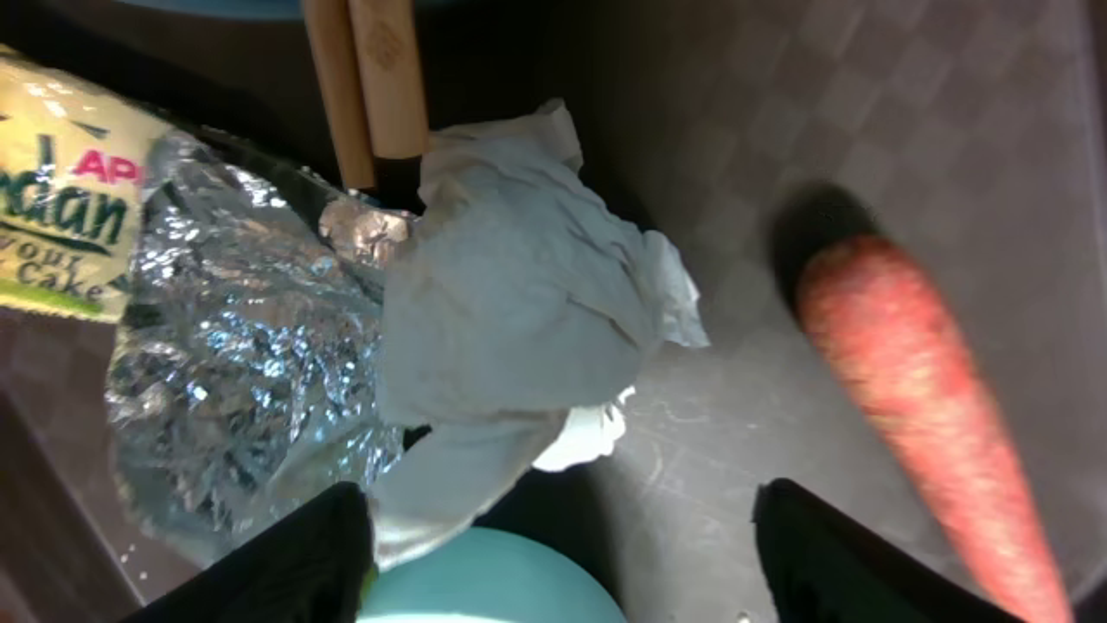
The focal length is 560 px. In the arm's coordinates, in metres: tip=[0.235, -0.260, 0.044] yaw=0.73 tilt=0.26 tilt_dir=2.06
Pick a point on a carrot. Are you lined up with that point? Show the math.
Carrot: pixel (883, 329)
Spot straight below the gripper: (541, 405)
Gap right in the image ≈ 0.069 m
Gap up in the image ≈ 0.026 m
Image right, in the arm's axes = (cos(yaw), sin(yaw)) = (cos(0.73), sin(0.73)) = (0.745, 0.667)
Image up, in the arm's axes = (-sin(yaw), cos(yaw)) = (-0.667, 0.745)
Move = gap right · image right + gap up · image up = 0.069 · (0.745, 0.667) + 0.026 · (-0.667, 0.745) = (0.034, 0.065) m
Target = tip + move = (0.235, -0.260) + (0.034, 0.065) = (0.269, -0.195) m
Length of the move = √(0.034² + 0.065²) = 0.073 m
Lined up (within 0.02 m)? 0.073 ≥ 0.02, so no
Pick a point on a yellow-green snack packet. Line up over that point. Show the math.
Yellow-green snack packet: pixel (78, 137)
Spot straight below the gripper: (541, 405)
Gap right in the image ≈ -0.098 m
Gap up in the image ≈ 0.063 m
Image right, in the arm's axes = (cos(yaw), sin(yaw)) = (cos(0.73), sin(0.73)) = (0.745, 0.667)
Image up, in the arm's axes = (-sin(yaw), cos(yaw)) = (-0.667, 0.745)
Move = gap right · image right + gap up · image up = -0.098 · (0.745, 0.667) + 0.063 · (-0.667, 0.745) = (-0.115, -0.018) m
Target = tip + move = (0.235, -0.260) + (-0.115, -0.018) = (0.120, -0.278) m
Length of the move = √((-0.115)² + (-0.018)²) = 0.116 m
Already lined up (within 0.02 m)? 0.116 ≥ 0.02, so no
